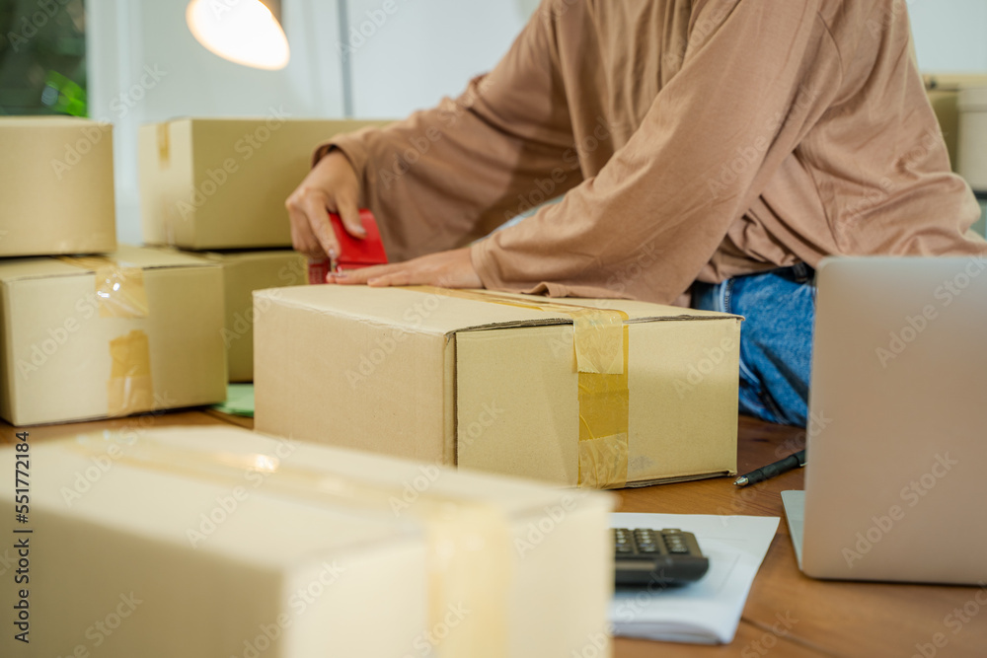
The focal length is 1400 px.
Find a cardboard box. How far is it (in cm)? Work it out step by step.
Pixel: (502, 380)
Edges: (258, 356), (735, 403)
Size in the image = √((735 − 258)² + (403 − 356)²) = 479 px
Physical size ≈ 37.1 cm
Depth = focal length × physical size ÷ size in the image = 1400 × 37.1 ÷ 479 = 108.4 cm
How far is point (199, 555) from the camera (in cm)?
69.6
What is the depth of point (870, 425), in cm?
88.6
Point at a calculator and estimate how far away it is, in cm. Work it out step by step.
Pixel: (656, 557)
Edges: (614, 554), (709, 561)
Size in the image = √((709 − 614)² + (561 − 554)²) = 95 px
Physical size ≈ 5.9 cm
Depth = focal length × physical size ÷ size in the image = 1400 × 5.9 ÷ 95 = 86.9 cm
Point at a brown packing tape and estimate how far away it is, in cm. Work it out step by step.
Pixel: (593, 381)
Edges: (542, 302), (625, 485)
Size in the image = √((625 − 542)² + (485 − 302)²) = 201 px
Physical size ≈ 15.4 cm
Depth = focal length × physical size ÷ size in the image = 1400 × 15.4 ÷ 201 = 107.3 cm
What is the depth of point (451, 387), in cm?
101.6
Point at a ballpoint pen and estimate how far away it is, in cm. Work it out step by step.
Pixel: (772, 470)
Edges: (734, 483), (804, 456)
Size in the image = √((804 − 734)² + (483 − 456)²) = 75 px
Physical size ≈ 6.0 cm
Depth = focal length × physical size ÷ size in the image = 1400 × 6.0 ÷ 75 = 112.0 cm
